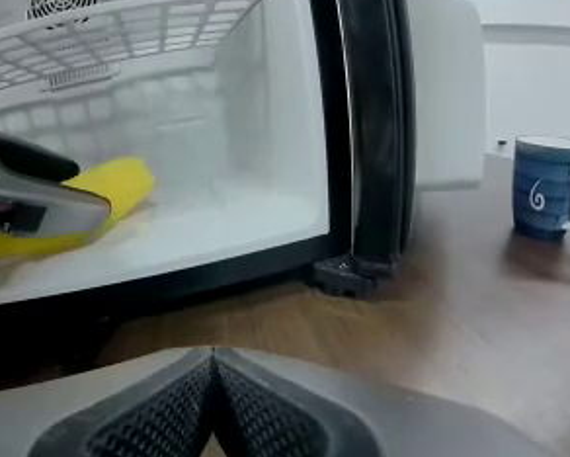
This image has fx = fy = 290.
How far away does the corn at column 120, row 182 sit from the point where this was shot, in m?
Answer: 0.218 metres.
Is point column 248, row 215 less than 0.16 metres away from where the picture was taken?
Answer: Nope.
